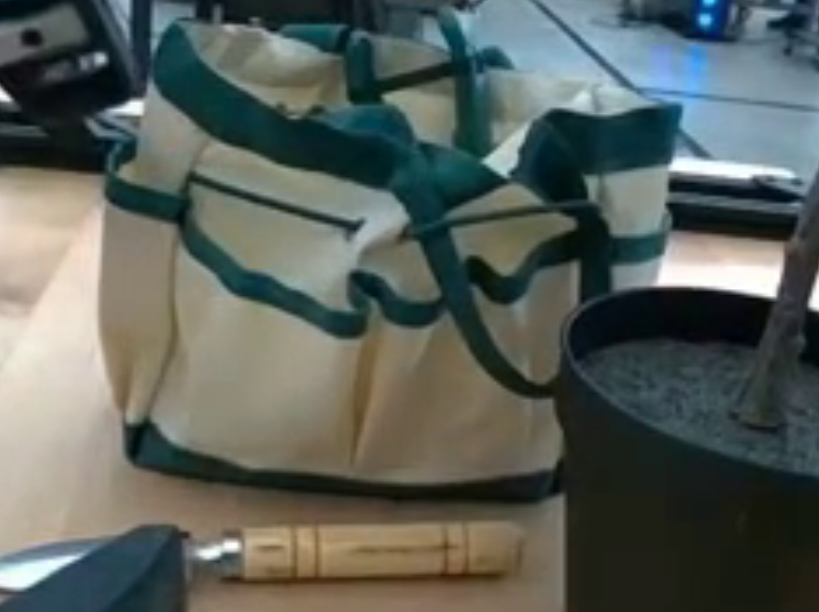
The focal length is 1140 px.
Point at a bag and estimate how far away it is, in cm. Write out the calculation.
Location: (383, 197)
Endpoints: (106, 231), (653, 276)
Size in the image = √((653 − 106)² + (276 − 231)²) = 549 px
Physical size ≈ 17.6 cm
Depth = focal length × physical size ÷ size in the image = 1140 × 17.6 ÷ 549 = 36.5 cm
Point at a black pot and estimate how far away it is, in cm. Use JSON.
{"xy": [726, 547], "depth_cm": 28.6}
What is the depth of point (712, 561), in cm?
29.0
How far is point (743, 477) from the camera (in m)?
0.272
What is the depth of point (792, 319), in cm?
30.6
